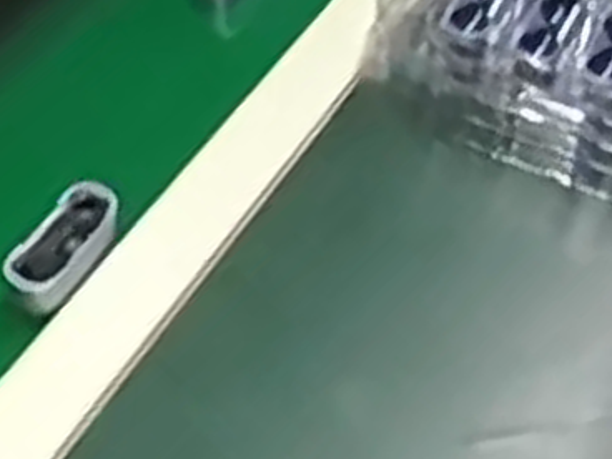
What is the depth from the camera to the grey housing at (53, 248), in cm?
56.9
